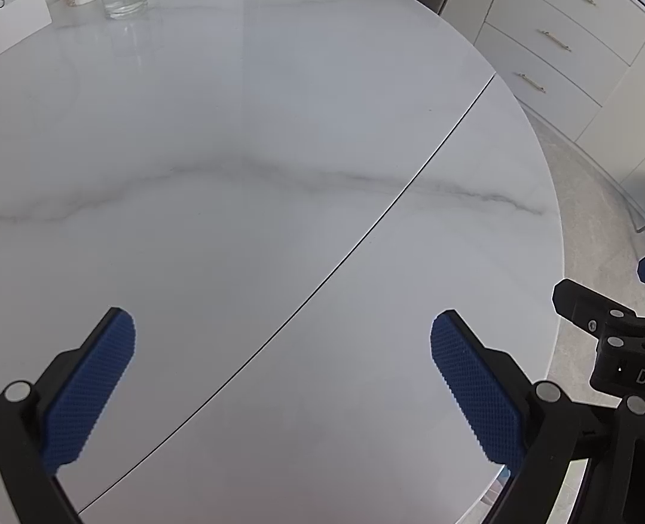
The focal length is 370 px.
Operator: From this vantage point, how far off is the spot at (205,453)? Tell me briefly.
Robot: Estimated at 9.6 inches.
Operator: i need the depth for the round white marble table @ (229,185)
Tell me briefly.
Robot: I'd estimate 13.6 inches.
Operator: Looking at this photo, is the white card @ (2,29) farther from the camera than the spot at (256,497)? Answer yes or no.
Robot: yes
Operator: what is distance of the spot at (384,243) to the camera
Tell me briefly.
Robot: 13.7 inches, roughly.
Operator: distance from camera to the spot at (138,72)? Tell me briefly.
Robot: 15.6 inches from the camera.
